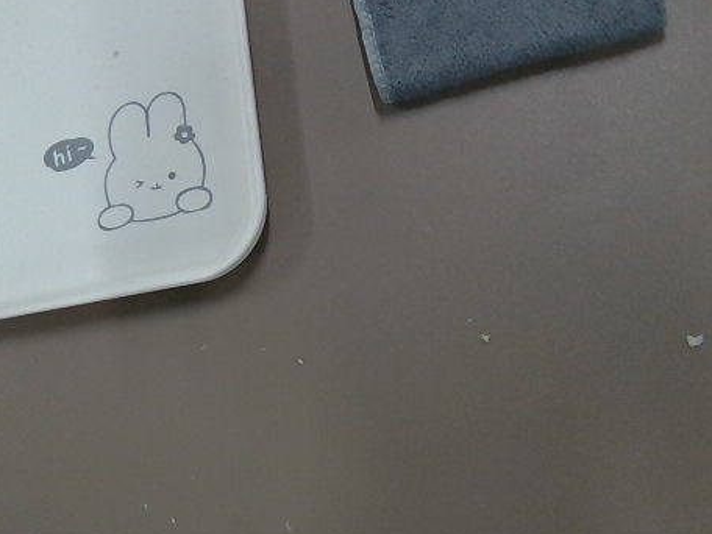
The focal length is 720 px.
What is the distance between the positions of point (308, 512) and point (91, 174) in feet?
0.631

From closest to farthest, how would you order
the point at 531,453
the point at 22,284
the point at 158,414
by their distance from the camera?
the point at 531,453
the point at 158,414
the point at 22,284

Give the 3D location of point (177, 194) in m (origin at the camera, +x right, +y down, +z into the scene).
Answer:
(-0.084, -0.034, 0.339)

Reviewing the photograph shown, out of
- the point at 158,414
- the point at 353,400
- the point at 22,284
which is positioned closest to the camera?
the point at 353,400

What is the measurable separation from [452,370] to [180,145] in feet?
0.544

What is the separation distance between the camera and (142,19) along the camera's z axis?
361 millimetres

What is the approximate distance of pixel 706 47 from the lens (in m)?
0.292

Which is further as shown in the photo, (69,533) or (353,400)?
(69,533)

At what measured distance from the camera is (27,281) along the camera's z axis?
1.148 feet

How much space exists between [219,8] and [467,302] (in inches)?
7.36

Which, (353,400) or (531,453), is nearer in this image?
(531,453)

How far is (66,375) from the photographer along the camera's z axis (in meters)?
0.339

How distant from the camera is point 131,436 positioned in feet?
1.067

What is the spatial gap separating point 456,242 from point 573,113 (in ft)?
0.237

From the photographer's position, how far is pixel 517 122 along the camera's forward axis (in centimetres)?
30.6

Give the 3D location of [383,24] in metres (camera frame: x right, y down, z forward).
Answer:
(0.012, -0.107, 0.317)

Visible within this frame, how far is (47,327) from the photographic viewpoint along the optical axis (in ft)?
1.135

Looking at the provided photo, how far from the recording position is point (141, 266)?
13.22 inches

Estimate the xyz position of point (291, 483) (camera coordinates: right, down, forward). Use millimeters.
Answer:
(-27, 91, 304)

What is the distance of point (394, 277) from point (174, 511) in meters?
0.140

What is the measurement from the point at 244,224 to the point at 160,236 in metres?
0.044

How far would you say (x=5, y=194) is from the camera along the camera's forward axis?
36.4 centimetres
